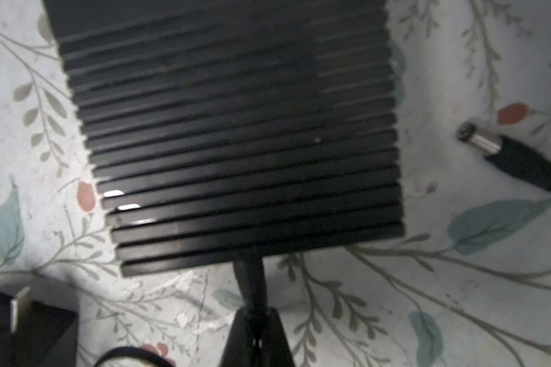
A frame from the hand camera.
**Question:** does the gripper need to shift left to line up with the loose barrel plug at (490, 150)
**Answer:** no

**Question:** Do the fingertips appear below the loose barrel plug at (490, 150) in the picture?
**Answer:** Yes.

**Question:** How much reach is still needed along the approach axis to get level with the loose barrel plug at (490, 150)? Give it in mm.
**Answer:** Roughly 10 millimeters.

